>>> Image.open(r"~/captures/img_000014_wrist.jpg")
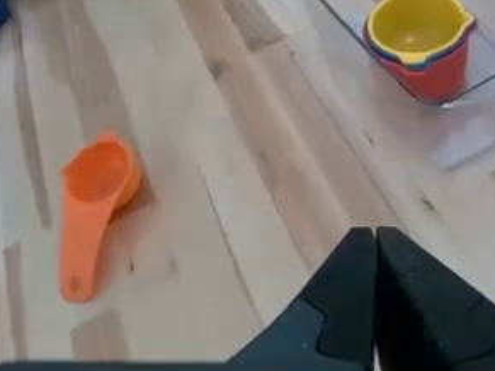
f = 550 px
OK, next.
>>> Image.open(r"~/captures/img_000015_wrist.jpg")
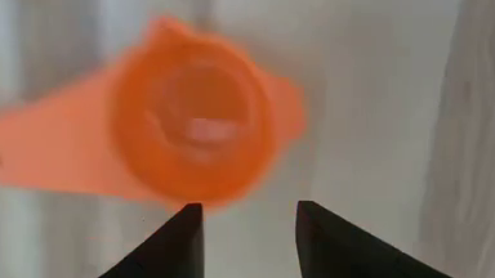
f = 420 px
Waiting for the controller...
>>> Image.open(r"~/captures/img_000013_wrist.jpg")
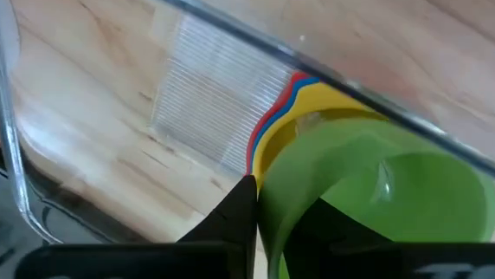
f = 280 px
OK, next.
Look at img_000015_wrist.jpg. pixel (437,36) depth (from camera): 0.162 meters.
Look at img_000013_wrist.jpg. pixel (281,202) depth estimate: 0.081 meters.
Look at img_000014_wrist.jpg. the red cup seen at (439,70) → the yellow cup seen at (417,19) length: 0.058 meters.
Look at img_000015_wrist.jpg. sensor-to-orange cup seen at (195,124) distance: 0.159 meters.
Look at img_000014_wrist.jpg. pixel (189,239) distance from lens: 0.451 meters.
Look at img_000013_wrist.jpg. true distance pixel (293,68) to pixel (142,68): 0.109 meters.
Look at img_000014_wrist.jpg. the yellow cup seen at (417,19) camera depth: 0.439 meters.
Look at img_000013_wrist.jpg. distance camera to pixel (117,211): 0.309 meters.
